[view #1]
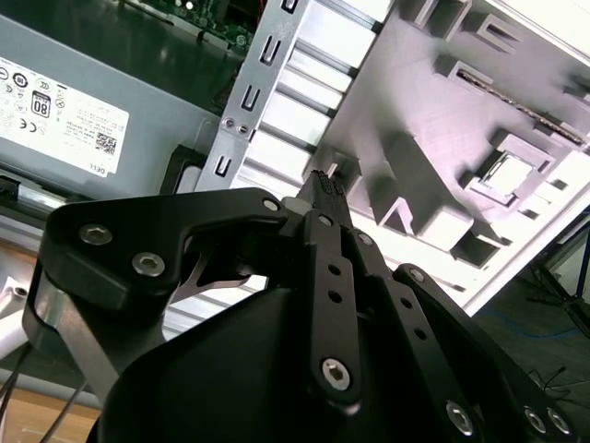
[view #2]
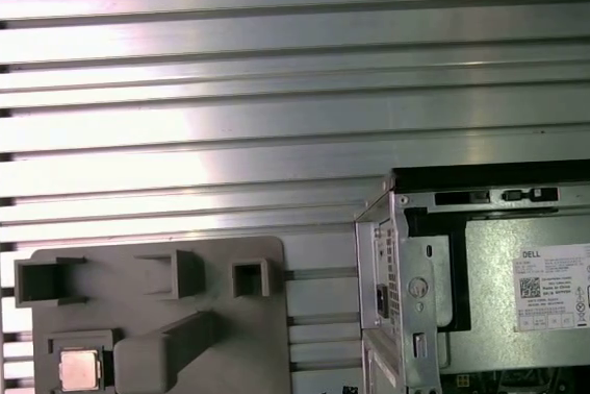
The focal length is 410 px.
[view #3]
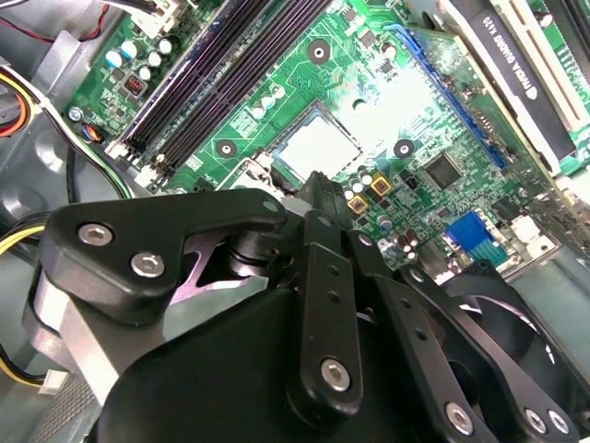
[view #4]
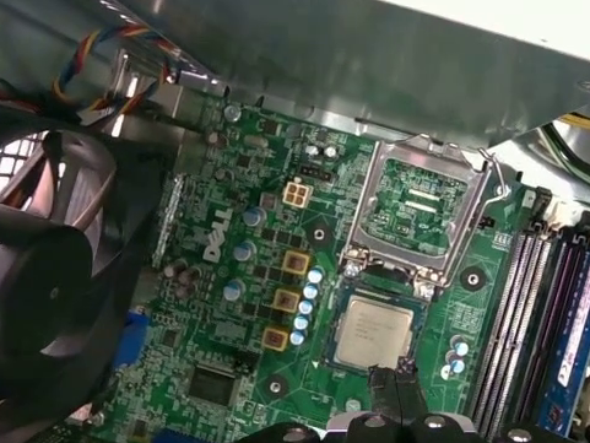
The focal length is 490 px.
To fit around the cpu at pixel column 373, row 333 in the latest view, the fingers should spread 3 centimetres.
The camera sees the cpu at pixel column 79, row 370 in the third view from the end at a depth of 34 centimetres.
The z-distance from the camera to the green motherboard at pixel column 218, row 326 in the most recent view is 23 centimetres.
